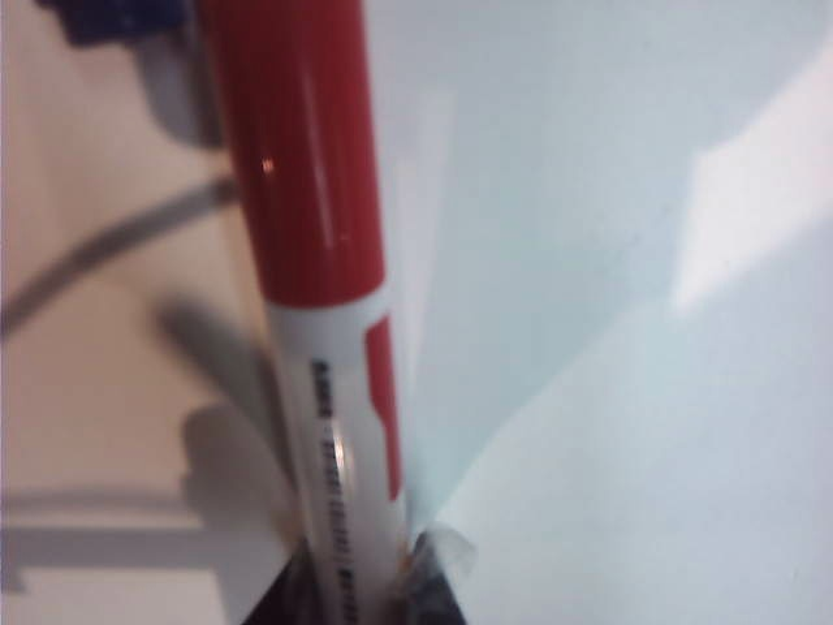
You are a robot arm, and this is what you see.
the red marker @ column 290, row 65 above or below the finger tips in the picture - Above.
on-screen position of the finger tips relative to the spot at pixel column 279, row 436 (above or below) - Below.
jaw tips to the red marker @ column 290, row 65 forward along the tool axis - 0.5 centimetres.
